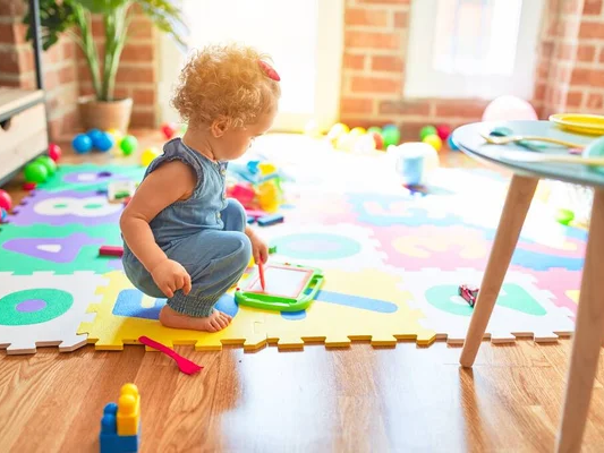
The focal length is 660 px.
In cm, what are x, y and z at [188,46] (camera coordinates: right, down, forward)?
(-47, -75, 275)

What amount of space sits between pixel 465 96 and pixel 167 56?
4.11 ft

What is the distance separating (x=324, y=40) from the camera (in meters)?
2.69

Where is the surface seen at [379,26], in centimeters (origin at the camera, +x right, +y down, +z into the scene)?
(31, -81, 267)

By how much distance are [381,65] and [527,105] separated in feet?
2.02

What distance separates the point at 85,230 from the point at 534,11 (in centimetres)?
196

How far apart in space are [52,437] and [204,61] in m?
0.61

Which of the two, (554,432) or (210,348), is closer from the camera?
(554,432)

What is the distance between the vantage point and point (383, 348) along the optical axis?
1141mm

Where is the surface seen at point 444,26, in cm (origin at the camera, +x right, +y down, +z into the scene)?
(58, -82, 269)

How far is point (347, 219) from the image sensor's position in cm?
179

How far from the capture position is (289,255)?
4.97ft

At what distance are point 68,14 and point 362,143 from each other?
1.16 metres

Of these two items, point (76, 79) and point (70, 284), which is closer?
point (70, 284)

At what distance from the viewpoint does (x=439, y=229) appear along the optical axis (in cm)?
172

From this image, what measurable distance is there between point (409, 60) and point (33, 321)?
1.97 meters

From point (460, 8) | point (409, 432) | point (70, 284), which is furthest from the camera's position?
point (460, 8)

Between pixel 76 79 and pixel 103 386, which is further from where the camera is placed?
pixel 76 79

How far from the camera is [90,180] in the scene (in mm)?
2065

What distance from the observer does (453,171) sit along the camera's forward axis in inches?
90.1

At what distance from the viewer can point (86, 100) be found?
8.82 feet

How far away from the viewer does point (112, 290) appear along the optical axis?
4.27ft

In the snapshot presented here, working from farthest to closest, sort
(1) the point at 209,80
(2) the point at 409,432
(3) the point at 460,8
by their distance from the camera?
(3) the point at 460,8 → (1) the point at 209,80 → (2) the point at 409,432
